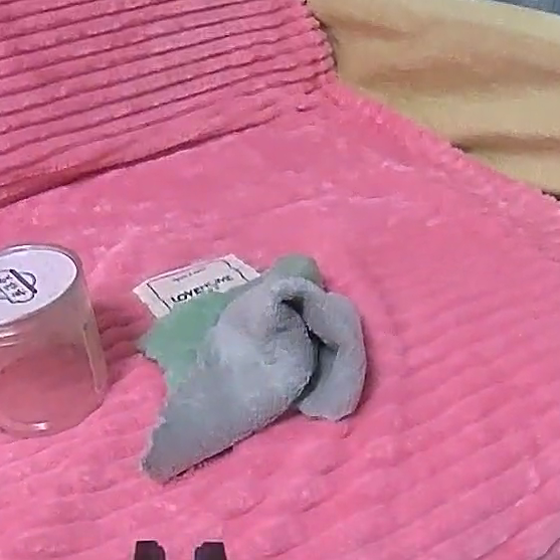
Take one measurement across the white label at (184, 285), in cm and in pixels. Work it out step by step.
Actual span ~ 8.2 cm
Edges: (143, 302), (244, 263)
Apparent span = sqrt((244 - 143)**2 + (302 - 263)**2) = 108 px
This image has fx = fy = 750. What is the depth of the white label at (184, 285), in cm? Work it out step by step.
Distance from the camera = focal length * actual span / apparent span = 750 * 8.2 / 108 = 56.9 cm
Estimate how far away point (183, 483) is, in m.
0.395
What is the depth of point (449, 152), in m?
0.678
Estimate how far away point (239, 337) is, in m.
0.422
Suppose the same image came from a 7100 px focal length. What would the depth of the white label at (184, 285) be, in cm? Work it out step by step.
Distance from the camera = focal length * actual span / apparent span = 7100 * 8.2 / 108 = 539.1 cm
